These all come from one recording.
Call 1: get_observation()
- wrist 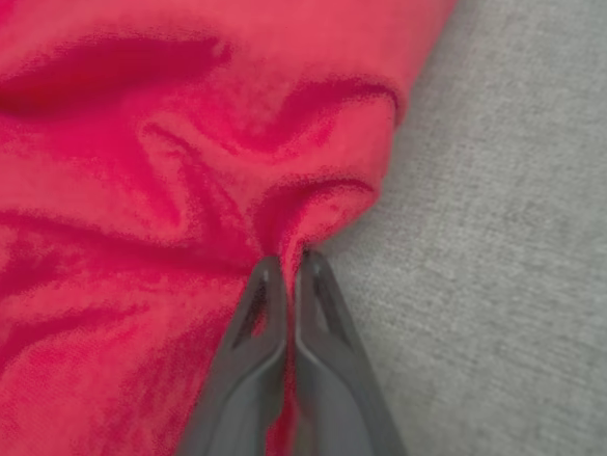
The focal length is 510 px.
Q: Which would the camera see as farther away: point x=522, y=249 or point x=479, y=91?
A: point x=479, y=91
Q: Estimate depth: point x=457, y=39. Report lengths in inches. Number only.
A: 5.3
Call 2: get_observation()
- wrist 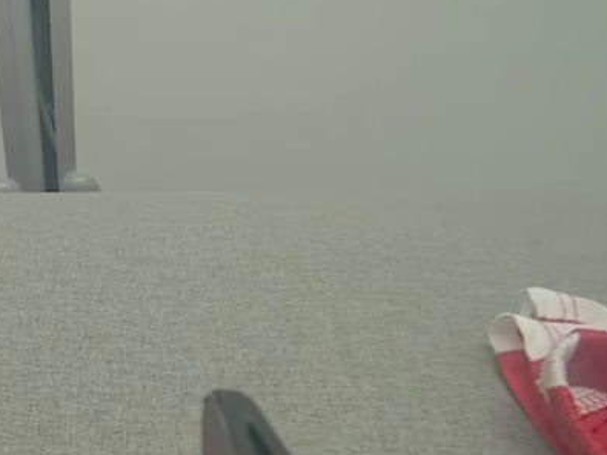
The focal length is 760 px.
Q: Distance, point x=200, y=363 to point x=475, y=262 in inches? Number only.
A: 5.9
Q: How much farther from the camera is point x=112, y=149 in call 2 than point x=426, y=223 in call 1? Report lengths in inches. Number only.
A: 23.3
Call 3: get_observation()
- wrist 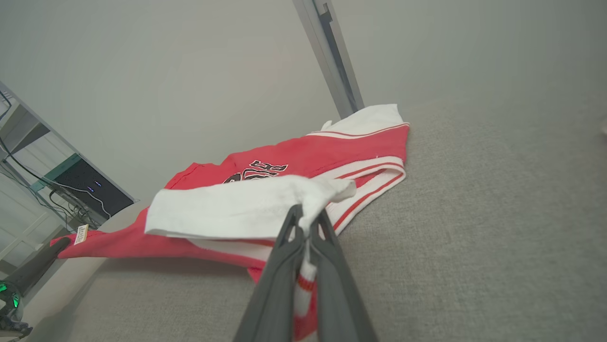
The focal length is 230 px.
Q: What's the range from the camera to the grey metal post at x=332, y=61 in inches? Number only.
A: 21.1
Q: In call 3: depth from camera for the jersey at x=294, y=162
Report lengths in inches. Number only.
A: 10.9
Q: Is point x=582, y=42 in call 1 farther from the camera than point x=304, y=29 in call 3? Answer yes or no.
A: No
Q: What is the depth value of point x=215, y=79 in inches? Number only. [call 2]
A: 27.1
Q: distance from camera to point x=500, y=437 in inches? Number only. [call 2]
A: 10.7
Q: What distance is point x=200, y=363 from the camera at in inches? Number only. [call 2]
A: 11.1
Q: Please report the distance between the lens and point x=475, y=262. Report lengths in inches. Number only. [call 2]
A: 15.0
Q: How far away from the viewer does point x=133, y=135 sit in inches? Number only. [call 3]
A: 30.4
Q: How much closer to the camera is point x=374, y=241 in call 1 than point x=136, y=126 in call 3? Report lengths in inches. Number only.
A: 25.1
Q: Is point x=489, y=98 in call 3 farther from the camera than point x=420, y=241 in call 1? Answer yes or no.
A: Yes
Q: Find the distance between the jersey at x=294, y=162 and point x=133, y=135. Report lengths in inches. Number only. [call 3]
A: 29.7
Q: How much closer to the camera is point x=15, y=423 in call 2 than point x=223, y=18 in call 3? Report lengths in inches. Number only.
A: 10.9
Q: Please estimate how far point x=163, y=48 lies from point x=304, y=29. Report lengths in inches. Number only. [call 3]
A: 14.2
